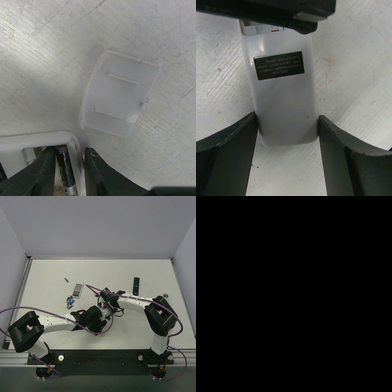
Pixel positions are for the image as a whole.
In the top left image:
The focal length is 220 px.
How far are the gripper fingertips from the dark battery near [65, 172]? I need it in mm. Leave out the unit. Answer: 14
